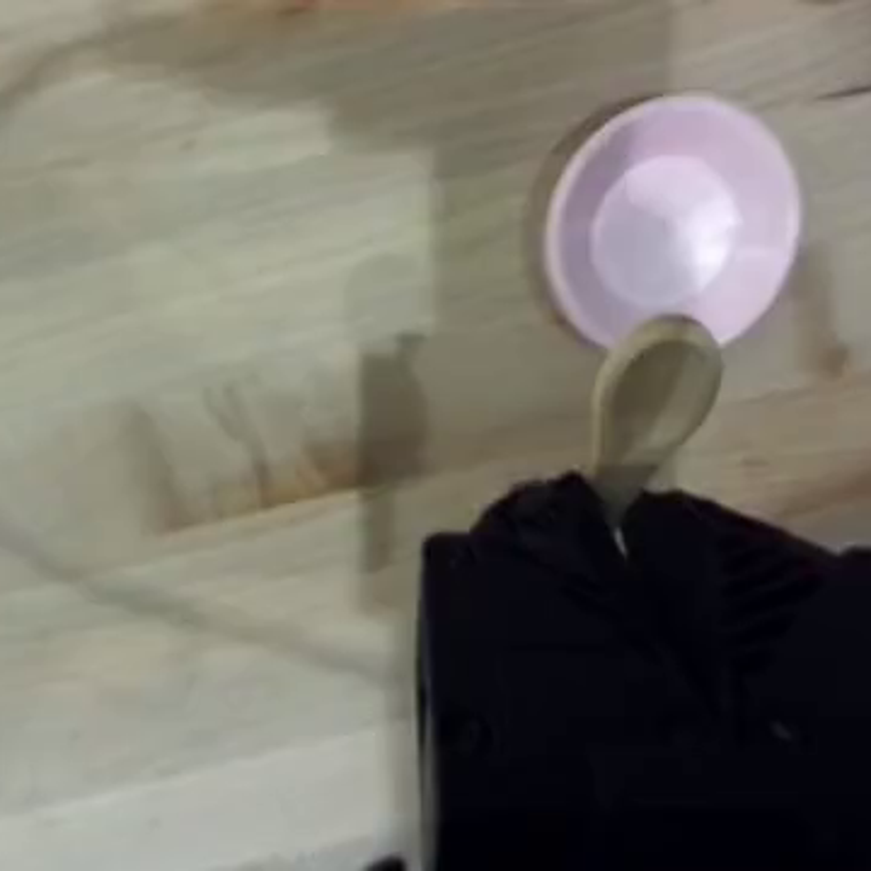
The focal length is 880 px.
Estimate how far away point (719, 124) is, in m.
0.264
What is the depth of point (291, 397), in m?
0.288
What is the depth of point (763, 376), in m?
0.298
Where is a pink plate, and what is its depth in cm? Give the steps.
Pixel: (678, 214)
Edges: (548, 221), (799, 221)
Span in the image = 799 - 548 = 251 px
Real span ≈ 7.9 cm
Distance from the camera = focal length * real span / span in the image = 880 * 7.9 / 251 = 27.7 cm
